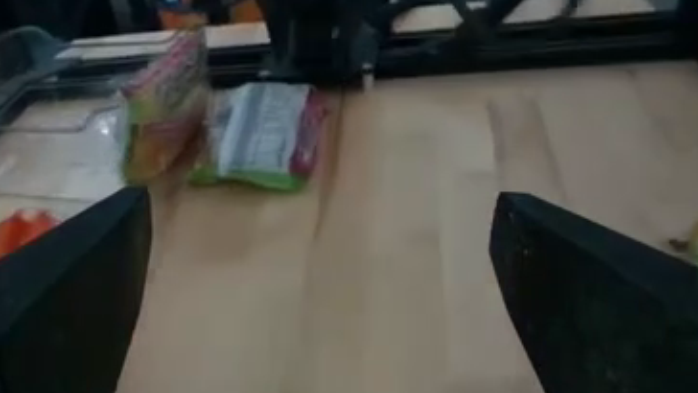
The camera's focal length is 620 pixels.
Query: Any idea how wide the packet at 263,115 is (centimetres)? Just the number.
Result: 10.2
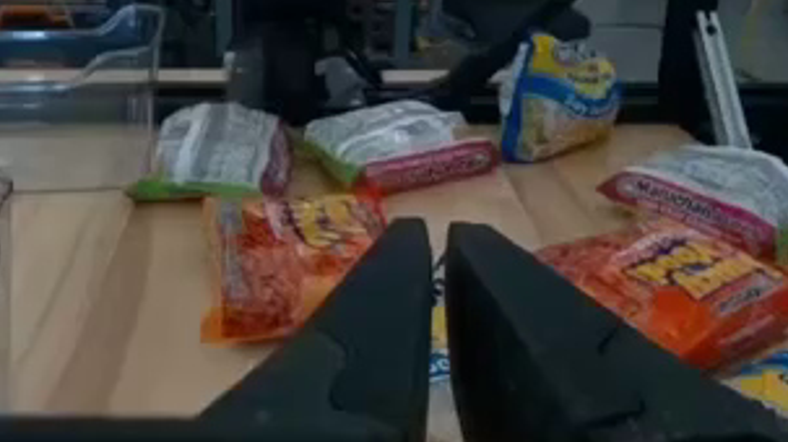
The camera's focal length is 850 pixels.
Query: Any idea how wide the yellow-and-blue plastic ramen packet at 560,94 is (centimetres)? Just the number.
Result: 9.9
